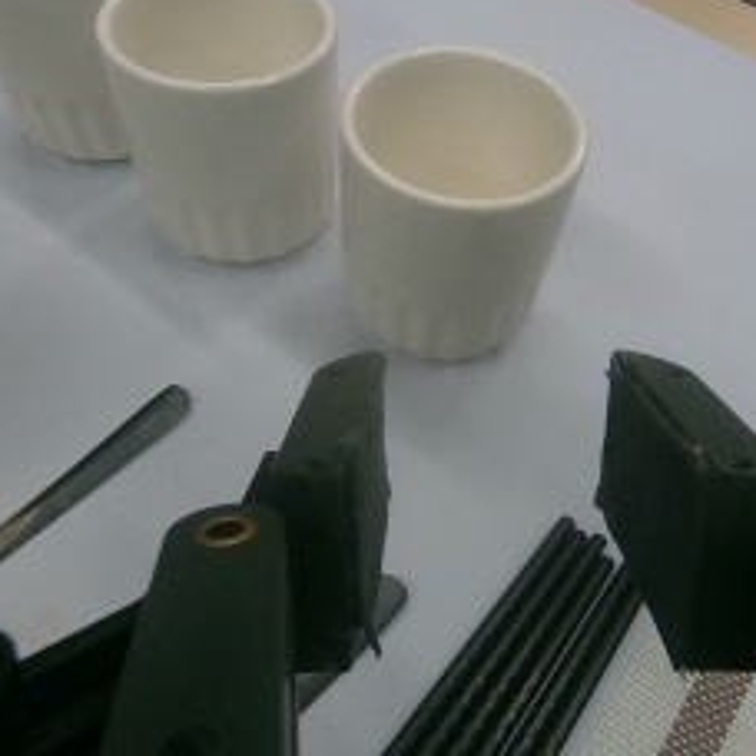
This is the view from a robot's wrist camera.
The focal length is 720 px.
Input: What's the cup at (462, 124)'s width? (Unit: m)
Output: The estimated width of the cup at (462, 124) is 0.056m.
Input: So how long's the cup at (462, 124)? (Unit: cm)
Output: Lengthwise, the cup at (462, 124) comes in at around 8.4cm.
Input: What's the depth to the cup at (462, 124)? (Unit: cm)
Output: The cup at (462, 124) lies at roughly 20.8cm from the camera.
